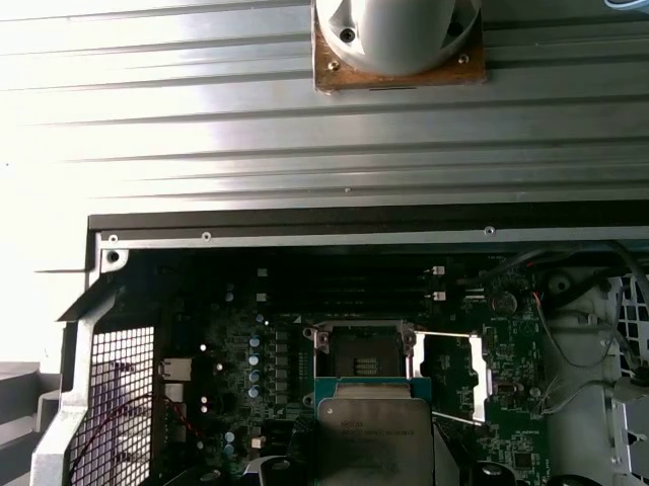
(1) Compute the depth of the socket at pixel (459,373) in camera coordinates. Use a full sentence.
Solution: The range from the camera to the socket at pixel (459,373) is 325mm.
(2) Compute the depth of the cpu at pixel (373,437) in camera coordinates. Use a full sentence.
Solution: The range from the camera to the cpu at pixel (373,437) is 135mm.
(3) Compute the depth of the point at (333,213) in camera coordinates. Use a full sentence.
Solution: The range from the camera to the point at (333,213) is 196mm.
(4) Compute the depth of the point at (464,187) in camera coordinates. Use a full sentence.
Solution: The range from the camera to the point at (464,187) is 364mm.
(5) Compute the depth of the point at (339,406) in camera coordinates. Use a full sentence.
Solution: The range from the camera to the point at (339,406) is 138mm.
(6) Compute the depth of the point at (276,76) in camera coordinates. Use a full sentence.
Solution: The range from the camera to the point at (276,76) is 393mm.
